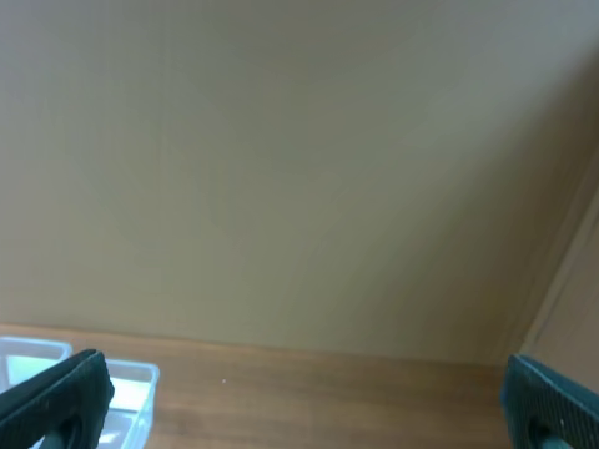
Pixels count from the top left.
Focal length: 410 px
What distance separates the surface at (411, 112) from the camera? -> 65.2 cm or so.
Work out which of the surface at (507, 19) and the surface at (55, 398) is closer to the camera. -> Closer: the surface at (55, 398)
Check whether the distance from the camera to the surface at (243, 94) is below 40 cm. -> No.
